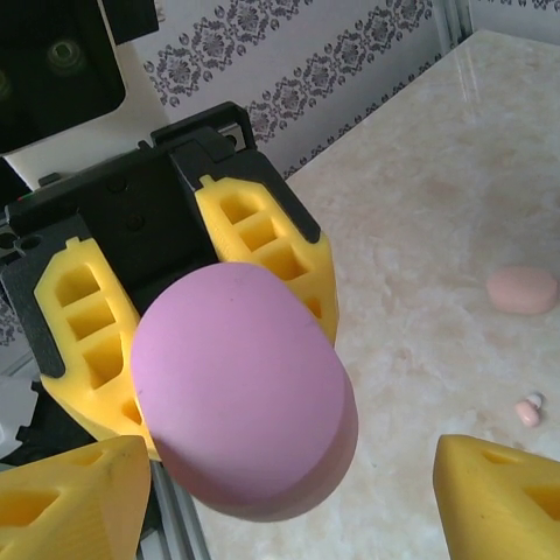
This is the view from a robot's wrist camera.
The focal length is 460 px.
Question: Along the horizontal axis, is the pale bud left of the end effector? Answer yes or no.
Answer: no

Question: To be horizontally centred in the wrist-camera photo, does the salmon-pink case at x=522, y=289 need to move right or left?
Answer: left

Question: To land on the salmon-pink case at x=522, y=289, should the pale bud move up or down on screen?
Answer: up

